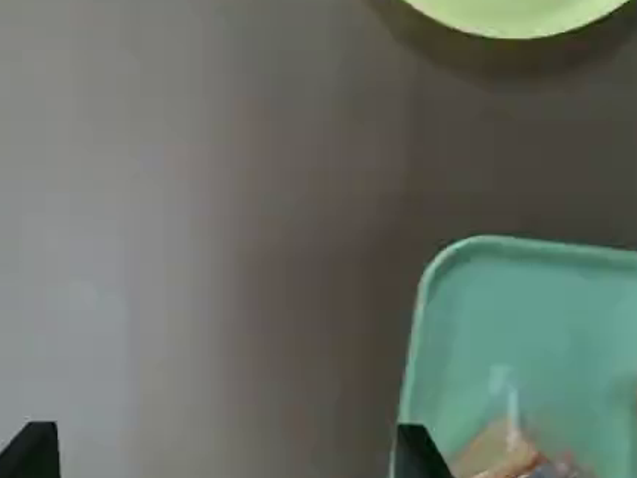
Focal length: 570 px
The distance from the camera to the point at (420, 332) is 32.5 centimeters.
A string stretched from the point at (586, 465) to the point at (188, 244) would measure 26.1 centimeters.
Looking through the camera, the point at (159, 226) is about 30.6 centimeters away.
The estimated depth of the point at (86, 89) from the camera is 29.6 centimeters.
Depth comparison of the point at (28, 15) and the point at (586, 465): the farther is the point at (586, 465).
Going straight from the point at (28, 15) to the point at (420, 332) covers 27.3 centimeters.
